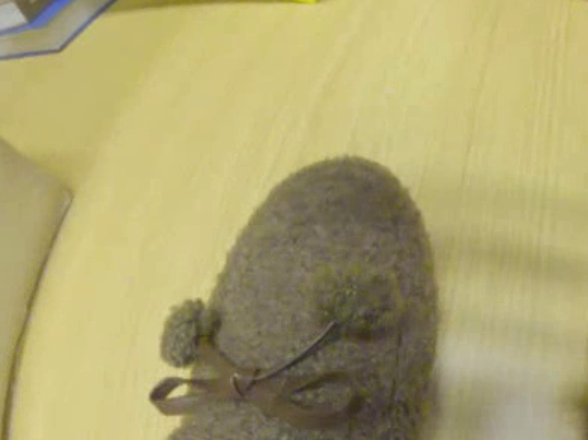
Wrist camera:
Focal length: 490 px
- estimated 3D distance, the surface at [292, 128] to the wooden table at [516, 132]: 12.1cm
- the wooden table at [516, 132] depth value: 23.6cm
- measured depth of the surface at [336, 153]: 25.2cm
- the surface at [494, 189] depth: 22.1cm
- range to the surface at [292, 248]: 17.1cm
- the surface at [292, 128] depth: 26.7cm
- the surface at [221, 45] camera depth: 32.4cm
